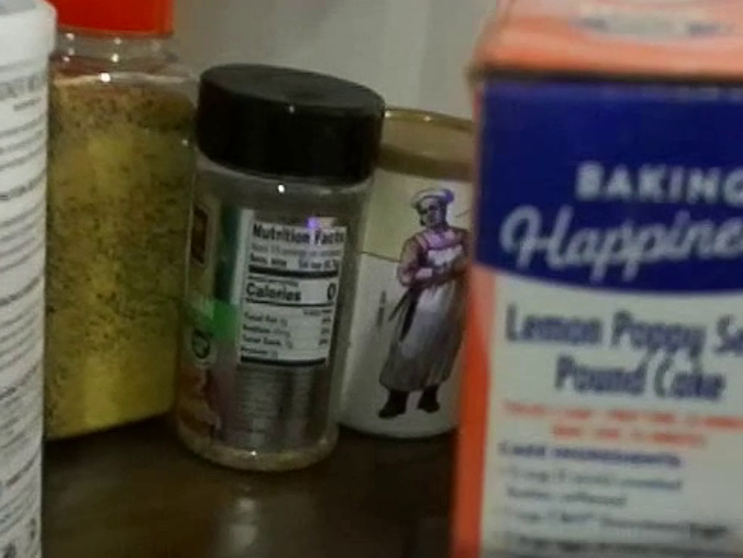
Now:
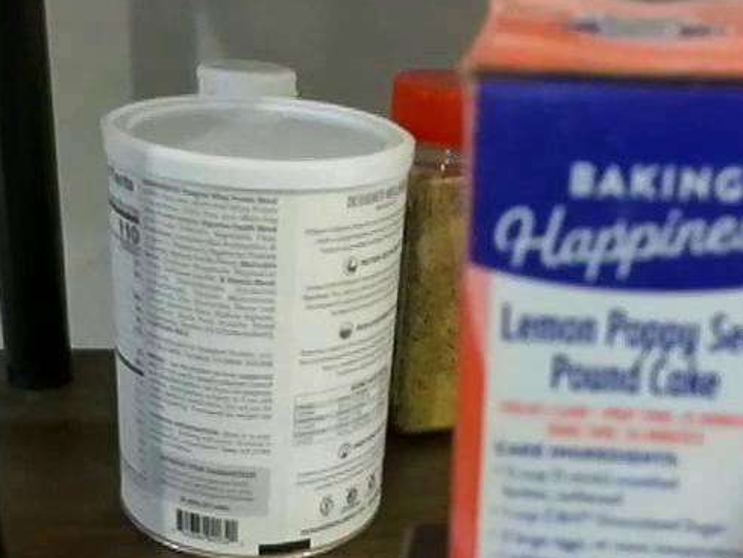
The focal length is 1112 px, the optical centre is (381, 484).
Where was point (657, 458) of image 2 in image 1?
moved
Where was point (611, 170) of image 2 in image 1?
moved
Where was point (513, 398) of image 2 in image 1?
moved
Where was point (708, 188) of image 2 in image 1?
moved
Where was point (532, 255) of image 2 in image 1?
moved
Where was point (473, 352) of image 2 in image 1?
moved
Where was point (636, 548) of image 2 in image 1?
moved
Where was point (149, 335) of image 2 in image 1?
out of view
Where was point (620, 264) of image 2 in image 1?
moved
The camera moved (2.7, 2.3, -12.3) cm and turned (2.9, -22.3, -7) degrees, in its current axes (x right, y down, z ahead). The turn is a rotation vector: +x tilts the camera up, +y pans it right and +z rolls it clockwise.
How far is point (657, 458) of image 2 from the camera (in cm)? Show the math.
In image 1: it moved, so can't triangulate
Estimated depth: about 11.9 cm
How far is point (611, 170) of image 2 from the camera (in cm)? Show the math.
In image 1: it moved, so can't triangulate
Estimated depth: about 10.3 cm
